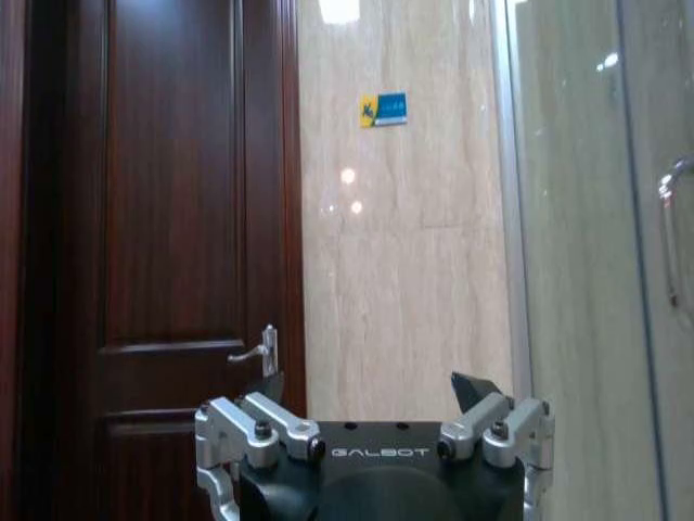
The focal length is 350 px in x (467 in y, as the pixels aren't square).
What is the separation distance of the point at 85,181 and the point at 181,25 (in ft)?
1.434

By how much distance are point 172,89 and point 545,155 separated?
39.51 inches

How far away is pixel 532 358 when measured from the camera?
789mm

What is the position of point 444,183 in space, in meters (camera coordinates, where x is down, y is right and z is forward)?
(-0.147, 0.228, 0.860)

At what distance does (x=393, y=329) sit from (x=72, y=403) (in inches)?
35.10

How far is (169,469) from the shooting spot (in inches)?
37.04

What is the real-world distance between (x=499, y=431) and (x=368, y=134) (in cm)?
80.1

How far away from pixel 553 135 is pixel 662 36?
1.250 feet

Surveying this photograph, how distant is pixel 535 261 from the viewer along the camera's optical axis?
803 mm

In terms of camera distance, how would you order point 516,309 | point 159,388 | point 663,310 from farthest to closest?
point 159,388
point 516,309
point 663,310

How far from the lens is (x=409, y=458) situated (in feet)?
0.425

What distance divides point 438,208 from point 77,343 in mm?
1015

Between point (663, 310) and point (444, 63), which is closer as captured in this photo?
point (663, 310)

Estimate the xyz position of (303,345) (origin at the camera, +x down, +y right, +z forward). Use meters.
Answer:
(0.143, -0.112, 0.834)

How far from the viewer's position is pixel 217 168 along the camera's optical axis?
3.248 feet

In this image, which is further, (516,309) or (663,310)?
(516,309)

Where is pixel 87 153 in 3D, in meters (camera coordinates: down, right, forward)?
(-0.238, -0.757, 1.007)

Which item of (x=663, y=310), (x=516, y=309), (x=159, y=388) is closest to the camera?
(x=663, y=310)

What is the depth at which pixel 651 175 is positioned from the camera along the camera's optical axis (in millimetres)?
439

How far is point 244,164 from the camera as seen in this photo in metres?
0.986

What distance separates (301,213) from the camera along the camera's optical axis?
0.872 meters

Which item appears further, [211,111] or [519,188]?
[211,111]

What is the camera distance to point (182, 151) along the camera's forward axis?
998mm
